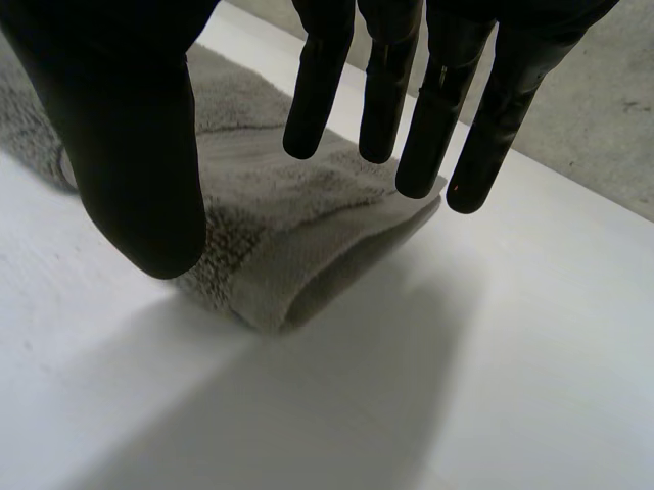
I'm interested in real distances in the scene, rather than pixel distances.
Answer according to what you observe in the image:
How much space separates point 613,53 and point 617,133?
95 mm

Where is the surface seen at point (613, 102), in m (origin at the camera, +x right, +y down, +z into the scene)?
(0.361, -0.173, 0.496)

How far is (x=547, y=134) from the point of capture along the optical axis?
54.4cm

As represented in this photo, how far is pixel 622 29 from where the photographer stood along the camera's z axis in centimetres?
47.1

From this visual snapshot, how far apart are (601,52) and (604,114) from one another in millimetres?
75

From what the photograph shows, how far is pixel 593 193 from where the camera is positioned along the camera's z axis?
521 millimetres

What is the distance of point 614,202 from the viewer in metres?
0.52

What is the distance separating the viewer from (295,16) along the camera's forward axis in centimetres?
68.6

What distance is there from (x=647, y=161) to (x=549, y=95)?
14.4cm

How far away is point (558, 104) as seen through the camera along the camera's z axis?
0.53m

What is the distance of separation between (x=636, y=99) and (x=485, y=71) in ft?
0.60

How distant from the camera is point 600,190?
531 mm

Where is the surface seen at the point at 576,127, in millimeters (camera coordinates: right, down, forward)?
(333, -151, 524)

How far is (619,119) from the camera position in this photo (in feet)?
1.63

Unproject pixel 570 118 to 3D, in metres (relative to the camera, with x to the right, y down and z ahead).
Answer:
(0.325, -0.162, 0.524)

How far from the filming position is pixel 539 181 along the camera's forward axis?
1.578 feet

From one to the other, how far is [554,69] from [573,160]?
12.2 centimetres
